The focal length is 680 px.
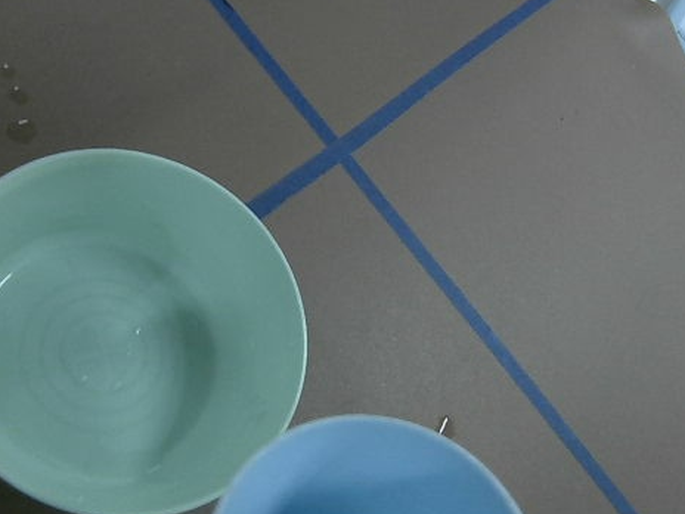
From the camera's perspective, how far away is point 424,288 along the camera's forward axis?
34.3 cm

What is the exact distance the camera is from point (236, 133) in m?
0.317

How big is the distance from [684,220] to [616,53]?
5.60 inches

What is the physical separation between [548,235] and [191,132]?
224 millimetres

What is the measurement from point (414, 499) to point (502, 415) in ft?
0.615

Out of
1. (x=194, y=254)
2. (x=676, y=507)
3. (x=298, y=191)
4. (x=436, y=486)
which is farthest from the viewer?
(x=676, y=507)

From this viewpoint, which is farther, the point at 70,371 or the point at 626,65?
the point at 626,65

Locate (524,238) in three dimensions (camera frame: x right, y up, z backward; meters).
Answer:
(0.105, 0.011, -0.401)

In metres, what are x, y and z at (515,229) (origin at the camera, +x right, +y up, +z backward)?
(0.100, 0.016, -0.399)

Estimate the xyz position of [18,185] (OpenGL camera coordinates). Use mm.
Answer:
(-101, 22, -207)

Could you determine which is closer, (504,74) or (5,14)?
(5,14)

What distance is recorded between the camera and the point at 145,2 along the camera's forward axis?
0.317m

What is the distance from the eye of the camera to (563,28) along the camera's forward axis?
20.34 inches

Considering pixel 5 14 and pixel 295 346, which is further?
pixel 5 14

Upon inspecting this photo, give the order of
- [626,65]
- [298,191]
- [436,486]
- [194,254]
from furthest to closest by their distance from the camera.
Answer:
1. [626,65]
2. [298,191]
3. [194,254]
4. [436,486]

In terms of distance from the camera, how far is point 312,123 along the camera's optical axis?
34.5 centimetres

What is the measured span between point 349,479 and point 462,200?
0.806 ft

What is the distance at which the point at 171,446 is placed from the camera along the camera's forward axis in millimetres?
238

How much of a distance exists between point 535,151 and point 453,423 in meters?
0.198

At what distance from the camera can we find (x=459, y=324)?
13.67 inches

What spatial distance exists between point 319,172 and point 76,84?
0.387ft

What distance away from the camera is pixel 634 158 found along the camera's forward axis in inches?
19.64

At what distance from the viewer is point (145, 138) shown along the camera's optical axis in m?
0.290
